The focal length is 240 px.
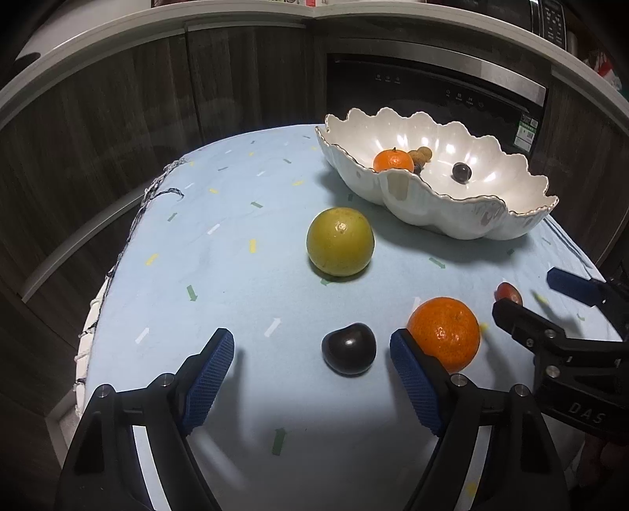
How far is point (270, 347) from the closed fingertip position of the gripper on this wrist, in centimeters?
2.8

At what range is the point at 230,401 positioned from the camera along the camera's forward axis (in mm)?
113

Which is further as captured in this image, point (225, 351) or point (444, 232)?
point (444, 232)

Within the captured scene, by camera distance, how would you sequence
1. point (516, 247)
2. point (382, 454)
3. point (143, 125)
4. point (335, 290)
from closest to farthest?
point (382, 454), point (335, 290), point (516, 247), point (143, 125)

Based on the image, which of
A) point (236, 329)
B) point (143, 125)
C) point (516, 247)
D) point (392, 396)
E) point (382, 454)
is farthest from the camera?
point (143, 125)

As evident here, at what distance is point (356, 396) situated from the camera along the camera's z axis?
0.379 feet

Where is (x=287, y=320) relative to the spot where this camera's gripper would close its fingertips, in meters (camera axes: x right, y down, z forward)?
(-0.015, -0.001, 0.020)

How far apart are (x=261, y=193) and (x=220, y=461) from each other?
0.804 ft

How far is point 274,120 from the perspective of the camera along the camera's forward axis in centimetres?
58.7

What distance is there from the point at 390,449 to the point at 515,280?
0.597 ft

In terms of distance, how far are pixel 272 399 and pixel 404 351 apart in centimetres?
7.3

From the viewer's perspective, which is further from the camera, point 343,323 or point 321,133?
point 321,133

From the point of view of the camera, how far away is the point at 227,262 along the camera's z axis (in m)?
0.185

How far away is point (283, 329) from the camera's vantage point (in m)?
0.146

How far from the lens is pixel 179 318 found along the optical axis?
0.487ft

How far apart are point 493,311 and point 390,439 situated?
3.75 inches

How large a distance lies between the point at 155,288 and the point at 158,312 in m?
0.024

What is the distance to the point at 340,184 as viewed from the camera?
0.871 feet

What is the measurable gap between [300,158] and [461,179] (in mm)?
225

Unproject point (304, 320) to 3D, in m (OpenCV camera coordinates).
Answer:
(-0.004, 0.034, 0.150)

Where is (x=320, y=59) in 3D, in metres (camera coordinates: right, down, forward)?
(0.029, -0.627, 0.526)

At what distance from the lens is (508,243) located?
0.641ft

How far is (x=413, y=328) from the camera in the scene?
0.117m

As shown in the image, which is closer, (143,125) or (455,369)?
(455,369)

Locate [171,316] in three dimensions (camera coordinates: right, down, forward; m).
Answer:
(-0.099, 0.035, 0.149)

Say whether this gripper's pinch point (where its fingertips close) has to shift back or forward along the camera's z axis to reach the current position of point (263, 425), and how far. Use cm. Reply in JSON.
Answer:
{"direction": "back", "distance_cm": 2.6}

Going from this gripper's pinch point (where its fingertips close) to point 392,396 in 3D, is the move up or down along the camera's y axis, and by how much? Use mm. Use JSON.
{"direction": "down", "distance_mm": 36}
